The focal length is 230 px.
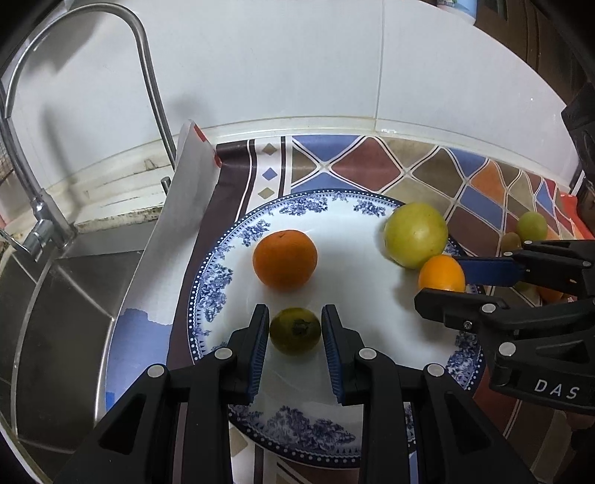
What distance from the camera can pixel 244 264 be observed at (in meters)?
0.169

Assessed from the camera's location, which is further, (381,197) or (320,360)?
(381,197)

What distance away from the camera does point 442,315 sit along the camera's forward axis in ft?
0.329

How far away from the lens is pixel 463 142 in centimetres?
24.9

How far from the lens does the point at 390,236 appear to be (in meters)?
0.153

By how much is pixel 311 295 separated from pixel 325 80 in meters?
0.234

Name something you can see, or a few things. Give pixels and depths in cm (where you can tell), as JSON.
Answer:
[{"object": "large yellow-green fruit", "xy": [415, 235], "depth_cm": 14.0}, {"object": "sink", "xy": [45, 317]}, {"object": "blue-and-white plate", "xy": [223, 268], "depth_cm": 16.4}, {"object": "small dark green fruit", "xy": [295, 330], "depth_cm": 10.3}, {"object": "orange tangerine", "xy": [285, 260], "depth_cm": 13.9}]

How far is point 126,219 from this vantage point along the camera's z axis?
24.9cm

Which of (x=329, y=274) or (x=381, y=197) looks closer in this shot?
(x=329, y=274)

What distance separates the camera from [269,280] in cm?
14.1

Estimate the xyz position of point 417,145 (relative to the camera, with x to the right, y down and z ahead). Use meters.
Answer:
(0.159, -0.140, 0.242)

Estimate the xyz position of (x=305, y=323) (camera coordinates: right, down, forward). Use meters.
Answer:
(0.005, 0.034, 0.106)

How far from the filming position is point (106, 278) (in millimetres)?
199

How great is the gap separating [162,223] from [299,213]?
0.117 meters

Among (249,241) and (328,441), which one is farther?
(249,241)

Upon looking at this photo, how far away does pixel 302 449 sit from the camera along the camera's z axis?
84 mm

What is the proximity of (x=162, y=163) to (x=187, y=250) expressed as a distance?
16.3 centimetres

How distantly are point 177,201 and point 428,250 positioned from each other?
7.81 inches
